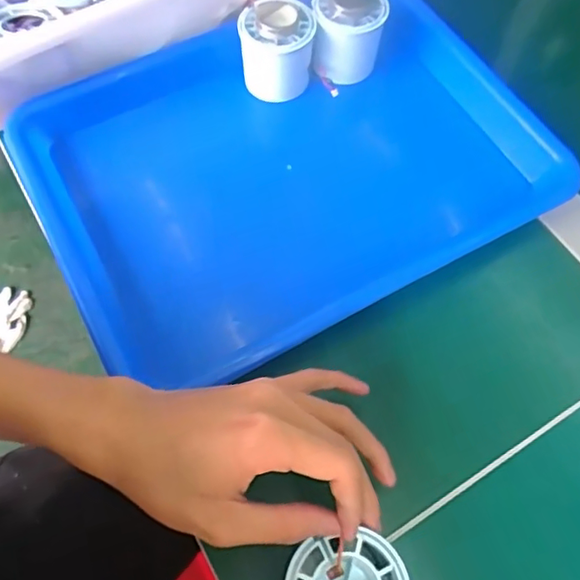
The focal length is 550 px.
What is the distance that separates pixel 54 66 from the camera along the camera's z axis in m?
0.365

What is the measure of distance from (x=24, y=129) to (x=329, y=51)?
0.226m

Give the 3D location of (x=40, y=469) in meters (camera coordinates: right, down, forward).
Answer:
(-0.185, 0.133, 0.407)

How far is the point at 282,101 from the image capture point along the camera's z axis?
43.5 cm

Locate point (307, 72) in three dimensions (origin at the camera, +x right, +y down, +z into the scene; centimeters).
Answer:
(1.3, -16.4, 41.6)

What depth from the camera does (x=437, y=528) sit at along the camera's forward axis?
1.300 ft

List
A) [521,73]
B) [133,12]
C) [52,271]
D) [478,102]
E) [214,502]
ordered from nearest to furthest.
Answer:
[214,502] < [133,12] < [478,102] < [521,73] < [52,271]

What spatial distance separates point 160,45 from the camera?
0.413m

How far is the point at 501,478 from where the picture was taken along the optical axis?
0.390 metres

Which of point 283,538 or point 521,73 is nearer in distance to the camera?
point 283,538

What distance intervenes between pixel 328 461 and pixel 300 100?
298 mm

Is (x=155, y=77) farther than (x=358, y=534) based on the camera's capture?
Yes

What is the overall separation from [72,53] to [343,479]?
316 millimetres

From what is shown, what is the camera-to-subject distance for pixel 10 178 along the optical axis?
3.909ft

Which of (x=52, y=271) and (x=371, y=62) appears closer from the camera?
(x=371, y=62)

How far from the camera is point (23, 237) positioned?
1182 mm

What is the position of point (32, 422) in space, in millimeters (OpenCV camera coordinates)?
(-119, 61, 254)

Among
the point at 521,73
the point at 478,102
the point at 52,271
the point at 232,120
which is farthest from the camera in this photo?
the point at 52,271

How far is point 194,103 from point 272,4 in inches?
3.70

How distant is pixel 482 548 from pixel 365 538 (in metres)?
0.168

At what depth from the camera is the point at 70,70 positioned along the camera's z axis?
38.0 cm

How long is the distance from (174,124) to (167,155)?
0.026 meters

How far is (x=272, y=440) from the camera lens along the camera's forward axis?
231 millimetres
